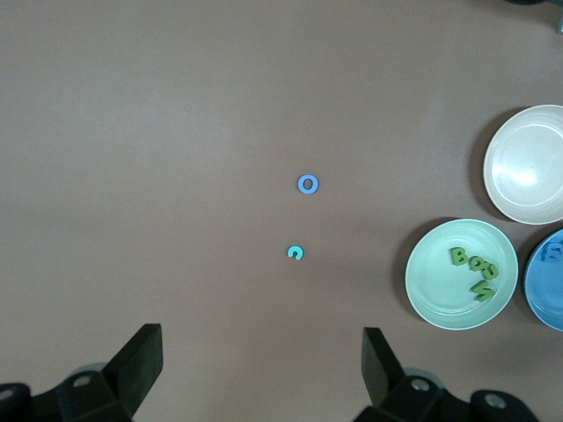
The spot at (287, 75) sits 55.4 cm from the camera.
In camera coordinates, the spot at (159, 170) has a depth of 56.7 cm.
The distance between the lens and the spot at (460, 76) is 56.4 cm.
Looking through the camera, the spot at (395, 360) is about 12.1 cm away.
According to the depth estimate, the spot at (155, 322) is 60.2 cm from the camera.
